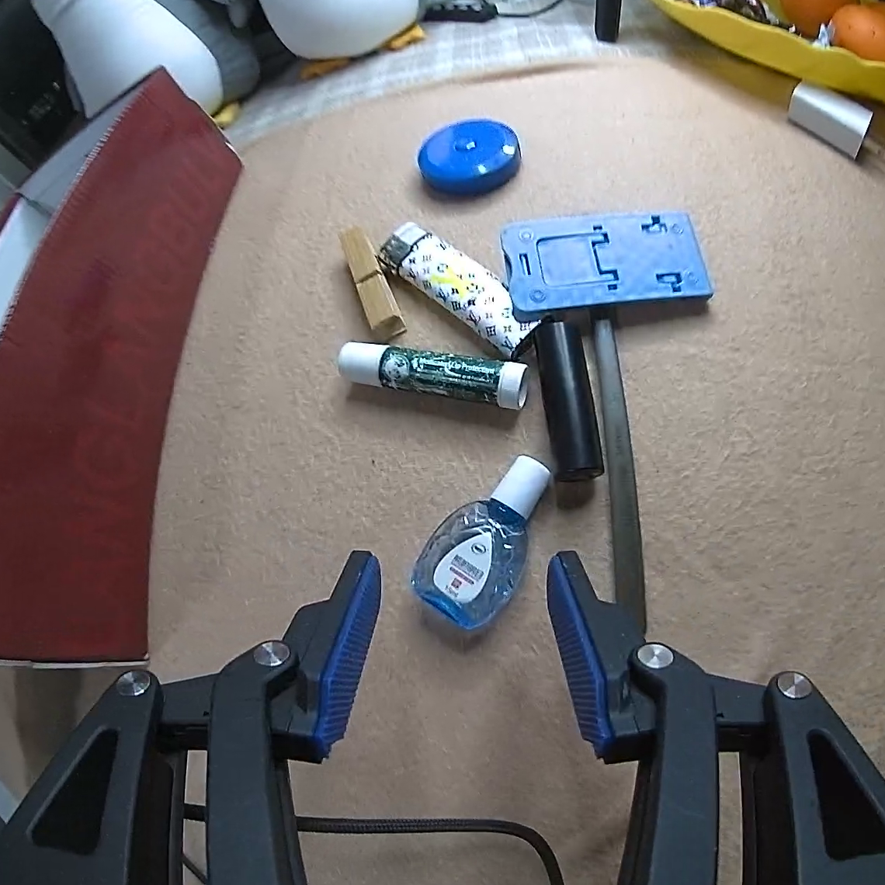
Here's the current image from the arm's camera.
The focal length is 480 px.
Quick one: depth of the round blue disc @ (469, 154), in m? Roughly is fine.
Around 0.20 meters.

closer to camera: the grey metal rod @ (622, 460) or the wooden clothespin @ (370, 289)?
The grey metal rod, by the look of it.

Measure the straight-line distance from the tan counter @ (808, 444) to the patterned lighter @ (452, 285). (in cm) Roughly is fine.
My estimate is 14 centimeters.

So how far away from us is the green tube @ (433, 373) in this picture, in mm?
Approximately 162 millimeters.

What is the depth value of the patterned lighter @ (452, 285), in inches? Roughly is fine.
Looks like 7 inches.

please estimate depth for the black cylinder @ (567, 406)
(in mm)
It's about 148 millimeters away.

